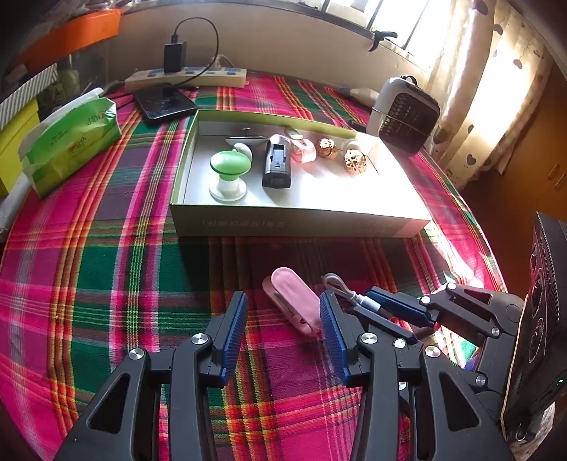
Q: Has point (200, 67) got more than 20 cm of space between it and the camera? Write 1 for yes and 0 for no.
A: 1
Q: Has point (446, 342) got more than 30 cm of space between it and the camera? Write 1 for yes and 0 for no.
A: 0
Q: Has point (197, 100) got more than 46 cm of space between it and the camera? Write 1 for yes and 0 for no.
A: 0
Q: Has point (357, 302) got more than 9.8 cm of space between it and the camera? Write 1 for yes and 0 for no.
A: 1
